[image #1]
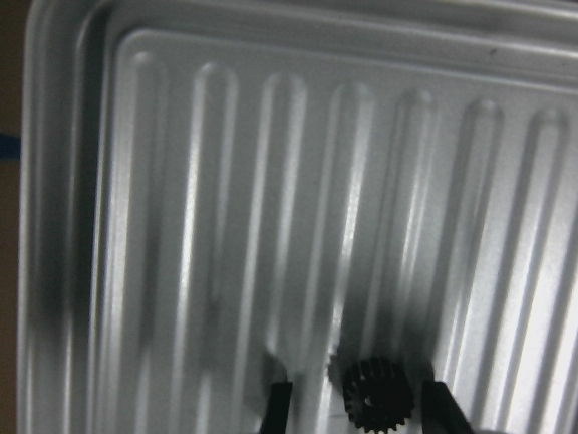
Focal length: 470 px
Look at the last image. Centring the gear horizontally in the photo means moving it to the left.
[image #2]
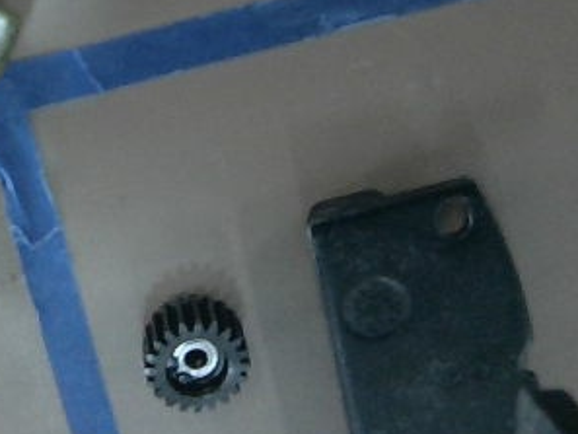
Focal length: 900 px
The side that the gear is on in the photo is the left.
